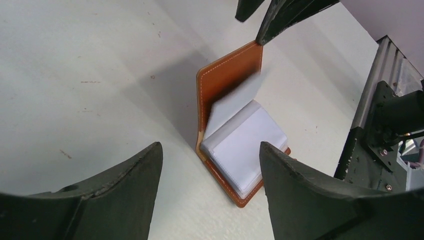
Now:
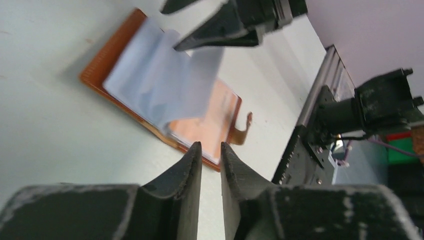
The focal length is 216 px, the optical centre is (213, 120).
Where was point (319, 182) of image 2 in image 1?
[389, 188]
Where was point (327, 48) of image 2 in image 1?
[379, 40]
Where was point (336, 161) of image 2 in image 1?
[408, 163]
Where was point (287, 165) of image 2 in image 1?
[346, 170]
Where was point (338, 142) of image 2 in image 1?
[408, 142]
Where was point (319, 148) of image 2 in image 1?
[383, 150]
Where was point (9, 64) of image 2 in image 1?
[100, 105]
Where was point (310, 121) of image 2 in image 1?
[367, 122]
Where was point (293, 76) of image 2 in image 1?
[342, 77]
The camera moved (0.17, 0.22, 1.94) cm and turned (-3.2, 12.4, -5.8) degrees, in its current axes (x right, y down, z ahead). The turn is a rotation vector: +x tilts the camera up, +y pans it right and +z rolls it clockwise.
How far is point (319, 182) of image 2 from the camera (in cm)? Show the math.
Match in image 1: (389, 188)
Lens distortion: small
With the camera's turn undone = (389, 188) rotated by (3.2, -12.4, 5.8) degrees = (314, 180)
Parallax in x = 314 - 319 = -5 px, too small to triangulate
Depth ≈ 35.4 cm
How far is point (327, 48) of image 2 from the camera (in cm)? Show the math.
Match in image 1: (379, 40)
Lens distortion: small
With the camera's turn undone = (379, 40) rotated by (3.2, -12.4, 5.8) degrees = (323, 51)
Parallax in x = 323 - 327 = -4 px, too small to triangulate
Depth ≈ 62.4 cm
